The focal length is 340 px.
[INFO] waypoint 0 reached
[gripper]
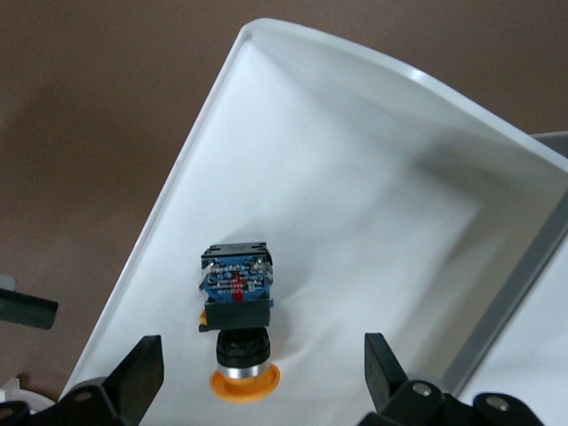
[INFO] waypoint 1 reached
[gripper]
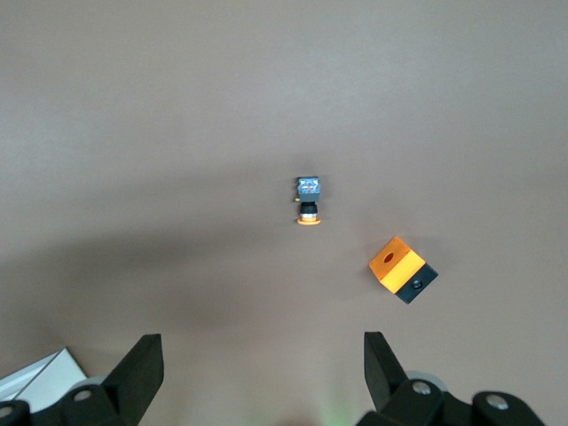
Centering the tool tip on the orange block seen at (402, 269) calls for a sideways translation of 197 millimetres right.
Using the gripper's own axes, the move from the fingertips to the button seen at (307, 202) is 50 millimetres right, 31 millimetres up and 413 millimetres forward.
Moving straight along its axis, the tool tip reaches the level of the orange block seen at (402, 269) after 368 millimetres.
